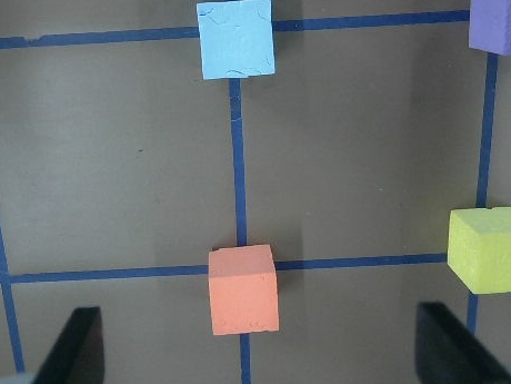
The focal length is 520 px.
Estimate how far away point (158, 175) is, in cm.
50.2
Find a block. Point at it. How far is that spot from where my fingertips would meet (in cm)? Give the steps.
Where the fingertips would meet: pixel (255, 316), depth ≈ 16.0 cm
Block: pixel (496, 246), depth ≈ 45.1 cm
Forward = object depth - fingertip depth = 45.1 - 16.0 = 29.1 cm
Right of the fingertips ≈ 23.1 cm
Down from the fingertips ≈ 4.4 cm
Straight-line distance = √(forward² + right² + down²) = √(29.1² + 23.1² + 4.4²) = 37.4 cm
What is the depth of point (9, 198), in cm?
50.8
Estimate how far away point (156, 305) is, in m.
0.536
